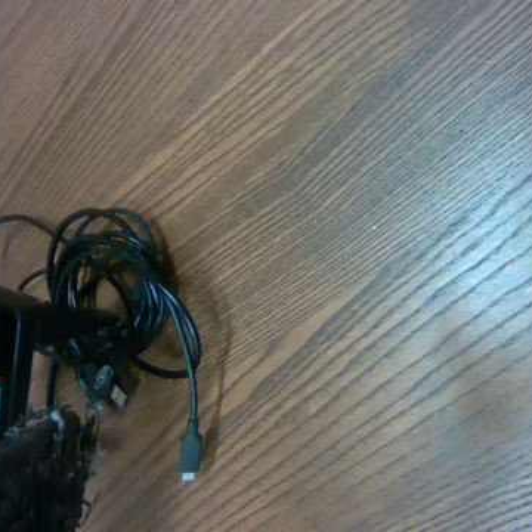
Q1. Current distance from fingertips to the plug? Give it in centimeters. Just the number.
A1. 24.0

